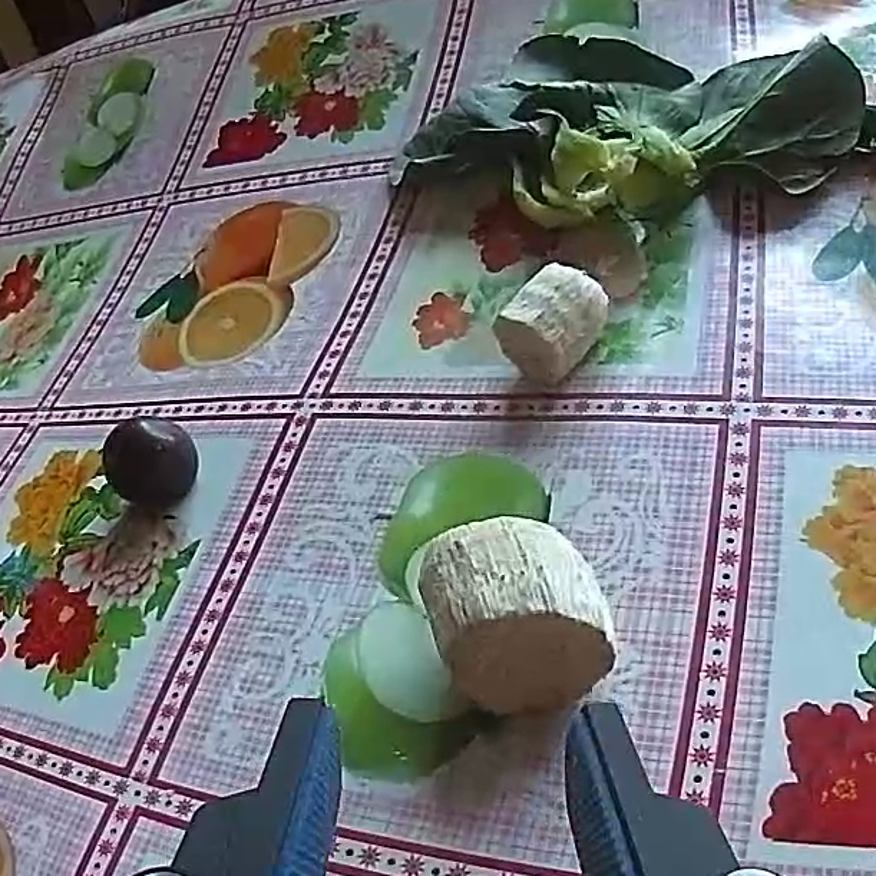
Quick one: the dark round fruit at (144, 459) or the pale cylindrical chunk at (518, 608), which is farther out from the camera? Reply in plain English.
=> The more distant is the dark round fruit.
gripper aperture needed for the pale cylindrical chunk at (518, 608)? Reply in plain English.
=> 3.3 centimeters wide.
